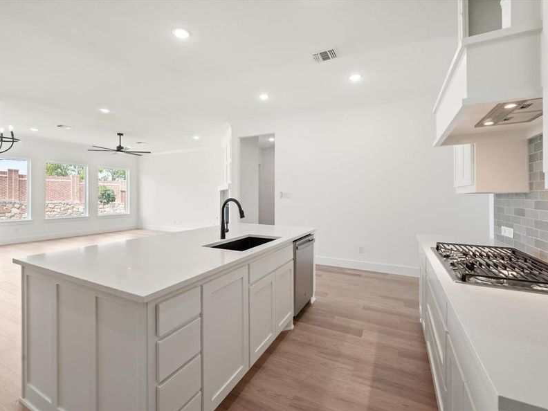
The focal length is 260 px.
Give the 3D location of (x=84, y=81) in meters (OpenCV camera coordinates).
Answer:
(-2.59, -1.69, 3.42)

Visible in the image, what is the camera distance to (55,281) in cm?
126

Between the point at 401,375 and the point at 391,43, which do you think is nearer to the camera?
the point at 401,375

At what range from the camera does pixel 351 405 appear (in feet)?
5.16

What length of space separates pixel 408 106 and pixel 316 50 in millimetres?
2084

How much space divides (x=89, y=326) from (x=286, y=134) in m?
4.30

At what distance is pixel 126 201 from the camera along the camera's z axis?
9.19 metres

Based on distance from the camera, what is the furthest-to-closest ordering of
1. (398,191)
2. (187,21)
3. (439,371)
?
(398,191)
(187,21)
(439,371)

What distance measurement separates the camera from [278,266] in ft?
6.91

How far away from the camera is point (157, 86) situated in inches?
141

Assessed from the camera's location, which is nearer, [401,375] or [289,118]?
[401,375]

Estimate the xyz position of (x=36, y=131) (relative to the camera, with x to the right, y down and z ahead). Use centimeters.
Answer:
(-567, -177, 592)

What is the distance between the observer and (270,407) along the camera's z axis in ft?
5.01

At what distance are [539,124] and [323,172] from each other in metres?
3.13

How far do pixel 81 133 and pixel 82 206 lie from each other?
2.75 metres

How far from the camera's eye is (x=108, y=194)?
339 inches

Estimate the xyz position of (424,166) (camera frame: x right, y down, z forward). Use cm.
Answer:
(227, -59, 395)

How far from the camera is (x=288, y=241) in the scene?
222 cm

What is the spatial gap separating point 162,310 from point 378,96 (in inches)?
162

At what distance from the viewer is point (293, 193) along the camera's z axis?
485 centimetres

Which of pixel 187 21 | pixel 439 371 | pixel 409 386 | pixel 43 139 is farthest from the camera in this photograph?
pixel 43 139

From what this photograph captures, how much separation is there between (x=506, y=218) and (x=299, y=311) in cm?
200

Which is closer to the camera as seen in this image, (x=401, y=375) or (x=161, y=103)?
(x=401, y=375)
